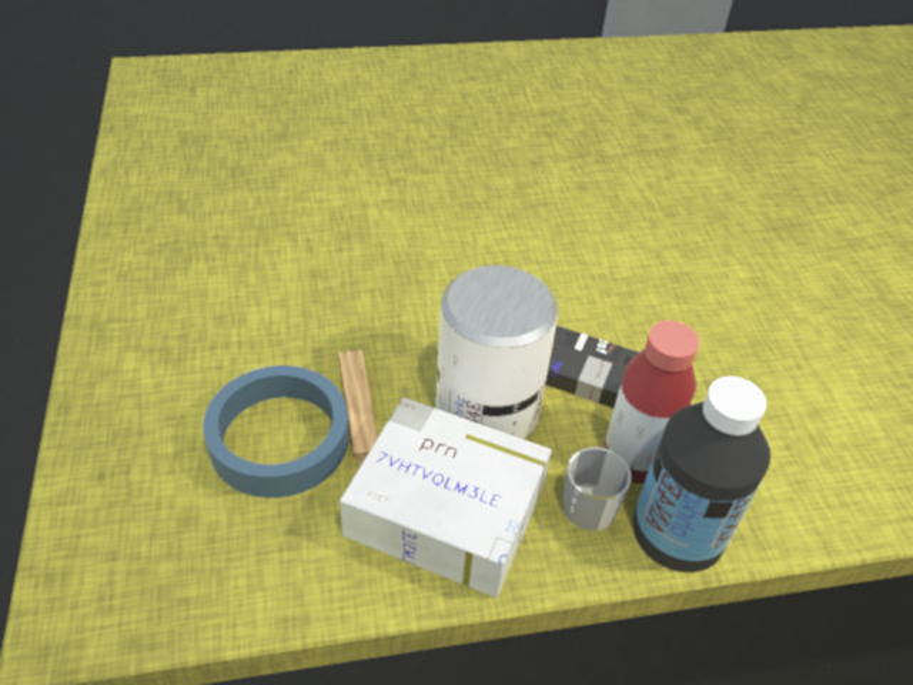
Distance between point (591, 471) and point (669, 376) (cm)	9cm
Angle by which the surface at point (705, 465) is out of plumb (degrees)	33°
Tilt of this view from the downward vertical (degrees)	44°
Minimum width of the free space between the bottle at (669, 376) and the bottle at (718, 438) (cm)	1cm
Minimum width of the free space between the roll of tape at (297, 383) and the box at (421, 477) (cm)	3cm
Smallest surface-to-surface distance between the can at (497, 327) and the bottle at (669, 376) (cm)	5cm
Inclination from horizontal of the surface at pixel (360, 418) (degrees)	0°
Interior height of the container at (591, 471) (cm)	4cm
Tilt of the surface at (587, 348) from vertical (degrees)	90°
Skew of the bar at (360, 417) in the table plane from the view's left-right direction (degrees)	78°
